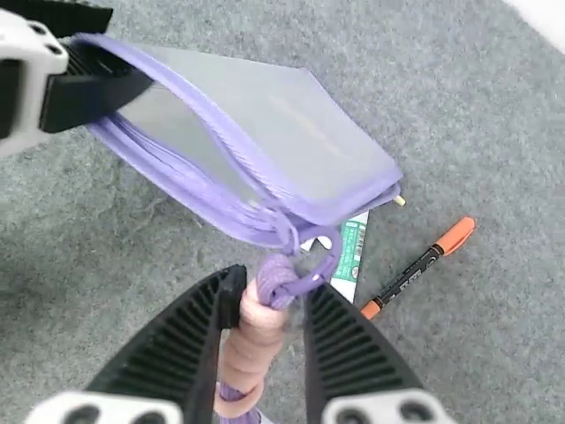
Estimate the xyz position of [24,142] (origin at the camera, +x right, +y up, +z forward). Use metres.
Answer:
(-0.094, 0.025, 0.141)

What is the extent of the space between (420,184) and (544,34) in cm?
21.9

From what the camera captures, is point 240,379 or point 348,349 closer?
point 348,349

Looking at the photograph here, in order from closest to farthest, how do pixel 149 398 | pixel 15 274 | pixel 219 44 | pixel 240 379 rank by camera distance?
pixel 149 398 < pixel 240 379 < pixel 15 274 < pixel 219 44

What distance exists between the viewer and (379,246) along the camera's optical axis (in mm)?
333

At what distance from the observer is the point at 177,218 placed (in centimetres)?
30.9

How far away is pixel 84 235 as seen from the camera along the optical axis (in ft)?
0.968

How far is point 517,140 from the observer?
376 millimetres

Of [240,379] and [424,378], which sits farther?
[424,378]

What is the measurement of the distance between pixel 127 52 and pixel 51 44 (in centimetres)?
2.6

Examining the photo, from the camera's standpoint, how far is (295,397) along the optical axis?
11.83 inches

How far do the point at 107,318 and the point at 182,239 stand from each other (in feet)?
0.250

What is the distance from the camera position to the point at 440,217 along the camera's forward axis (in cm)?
34.8

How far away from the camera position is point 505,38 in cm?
39.5

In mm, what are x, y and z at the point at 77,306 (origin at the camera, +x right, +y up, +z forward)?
(-153, -67, 287)

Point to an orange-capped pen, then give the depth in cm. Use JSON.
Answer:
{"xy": [420, 261], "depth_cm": 33.4}

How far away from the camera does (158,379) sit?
0.273ft

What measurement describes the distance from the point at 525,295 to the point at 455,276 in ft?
0.220
